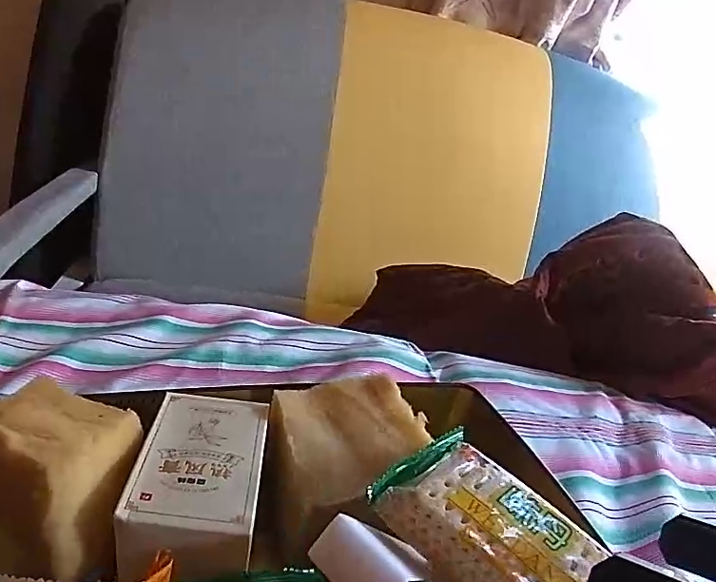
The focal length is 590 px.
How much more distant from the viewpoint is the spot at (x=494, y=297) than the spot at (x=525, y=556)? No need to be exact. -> 42 centimeters.
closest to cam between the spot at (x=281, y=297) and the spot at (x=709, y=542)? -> The spot at (x=709, y=542).
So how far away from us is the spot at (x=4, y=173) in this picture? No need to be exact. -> 115 centimeters.
